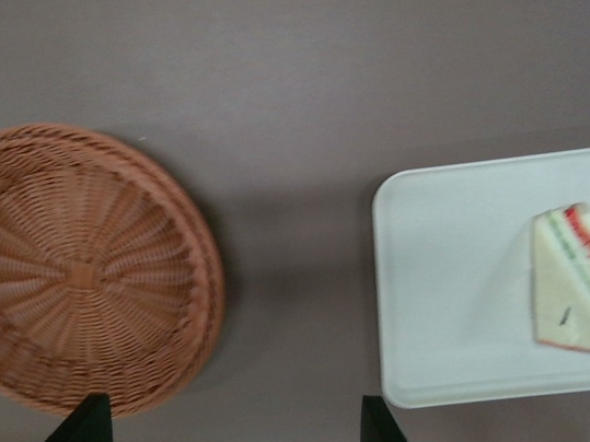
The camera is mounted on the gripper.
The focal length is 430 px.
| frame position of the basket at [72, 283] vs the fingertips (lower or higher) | higher |
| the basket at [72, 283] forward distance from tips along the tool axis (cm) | 27.7 |
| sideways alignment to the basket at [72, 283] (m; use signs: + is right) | -0.191 |
